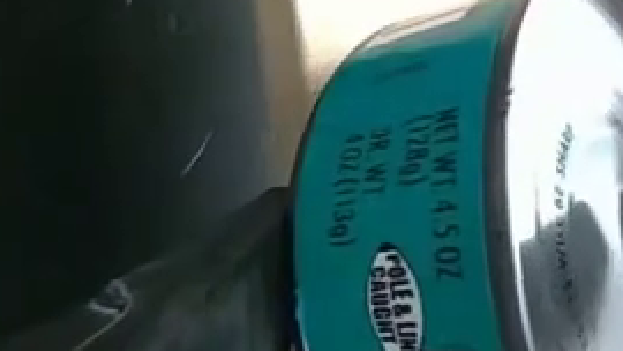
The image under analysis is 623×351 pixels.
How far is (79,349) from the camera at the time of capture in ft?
0.226

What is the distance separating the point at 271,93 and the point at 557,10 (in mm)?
52

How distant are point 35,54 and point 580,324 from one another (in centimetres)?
20.7

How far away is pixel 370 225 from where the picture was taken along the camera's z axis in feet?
0.311

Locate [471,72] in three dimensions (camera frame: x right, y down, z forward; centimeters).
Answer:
(2.1, -1.3, 9.4)

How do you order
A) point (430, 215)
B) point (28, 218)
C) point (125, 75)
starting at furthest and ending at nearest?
1. point (125, 75)
2. point (28, 218)
3. point (430, 215)

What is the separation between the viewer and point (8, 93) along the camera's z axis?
248mm

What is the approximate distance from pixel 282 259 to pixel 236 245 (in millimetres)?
10

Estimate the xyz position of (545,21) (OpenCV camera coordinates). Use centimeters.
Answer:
(3.3, -2.2, 10.3)

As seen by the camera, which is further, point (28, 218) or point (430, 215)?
point (28, 218)

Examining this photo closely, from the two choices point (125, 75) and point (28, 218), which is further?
point (125, 75)

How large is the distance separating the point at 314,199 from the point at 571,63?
4.4 cm

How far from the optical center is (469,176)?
0.089 meters

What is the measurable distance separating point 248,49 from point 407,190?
0.710 ft

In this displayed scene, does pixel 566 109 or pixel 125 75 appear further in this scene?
pixel 125 75

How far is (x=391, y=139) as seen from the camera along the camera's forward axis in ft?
0.315

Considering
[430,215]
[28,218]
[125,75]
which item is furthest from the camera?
[125,75]

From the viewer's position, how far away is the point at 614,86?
0.118 meters

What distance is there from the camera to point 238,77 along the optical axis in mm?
296

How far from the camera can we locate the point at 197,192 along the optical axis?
278 millimetres

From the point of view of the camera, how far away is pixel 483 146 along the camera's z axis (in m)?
0.089

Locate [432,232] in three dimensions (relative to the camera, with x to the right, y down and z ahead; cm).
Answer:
(1.5, 0.7, 9.1)

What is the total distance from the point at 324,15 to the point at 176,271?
0.208 feet
